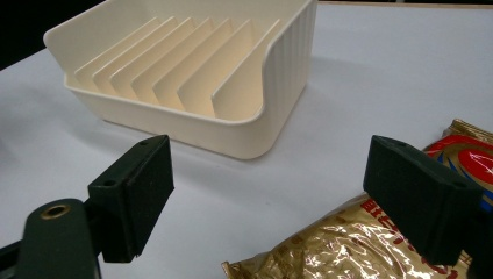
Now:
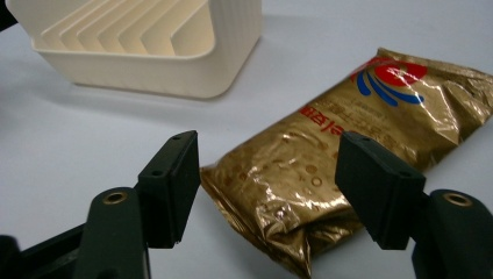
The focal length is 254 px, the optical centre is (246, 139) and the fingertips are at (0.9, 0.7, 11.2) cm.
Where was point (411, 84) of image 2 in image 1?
out of view
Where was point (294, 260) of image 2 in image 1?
out of view
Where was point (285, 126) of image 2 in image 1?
[345, 226]
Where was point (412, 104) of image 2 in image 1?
out of view
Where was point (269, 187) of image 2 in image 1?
out of view
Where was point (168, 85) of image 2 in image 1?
[202, 141]
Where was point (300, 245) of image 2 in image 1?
out of view
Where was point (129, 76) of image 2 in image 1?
[161, 126]
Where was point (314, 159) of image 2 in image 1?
out of view
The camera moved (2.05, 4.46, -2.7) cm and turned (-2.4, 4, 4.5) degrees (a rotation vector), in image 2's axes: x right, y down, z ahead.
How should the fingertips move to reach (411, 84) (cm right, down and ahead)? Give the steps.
Match in image 1: out of view, so can't triangulate
Depth ≈ 16.6 cm
Right of the camera = (x - centre x) · depth / focal length = (411 - 246) · 16.6 / 254 = 10.8 cm
Down from the camera = (y - centre y) · depth / focal length = (84 - 139) · 16.6 / 254 = -3.6 cm
Offset = (right, down, depth) - fingertips = (10.8, -3.6, 16.6) - (0.9, 0.7, 11.2) = (9.9, -4.3, 5.4) cm
Between the fingers? no
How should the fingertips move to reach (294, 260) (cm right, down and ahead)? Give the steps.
Match in image 1: out of view, so can't triangulate
Depth ≈ 11.6 cm
Right of the camera = (x - centre x) · depth / focal length = (294 - 246) · 11.6 / 254 = 2.2 cm
Down from the camera = (y - centre y) · depth / focal length = (260 - 139) · 11.6 / 254 = 5.5 cm
Offset = (right, down, depth) - fingertips = (2.2, 5.5, 11.6) - (0.9, 0.7, 11.2) = (1.3, 4.8, 0.4) cm
Between the fingers? no
